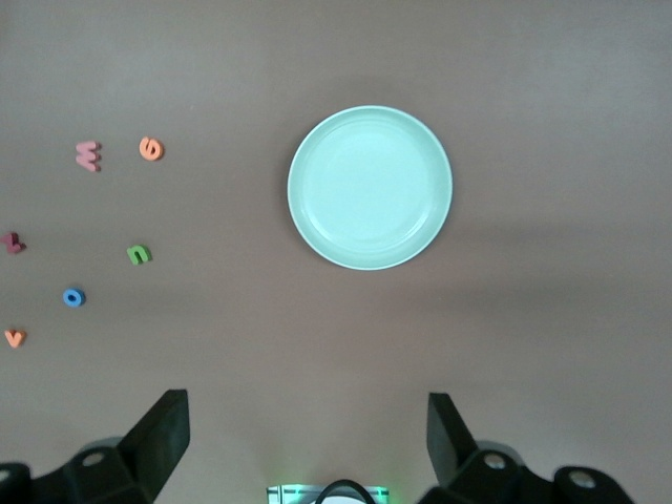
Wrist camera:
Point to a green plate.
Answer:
(x=370, y=188)
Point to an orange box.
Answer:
No orange box visible
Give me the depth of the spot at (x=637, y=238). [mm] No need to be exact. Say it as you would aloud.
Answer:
Five hundred twenty-nine millimetres
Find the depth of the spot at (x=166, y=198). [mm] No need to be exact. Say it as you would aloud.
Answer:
Five hundred twenty-one millimetres
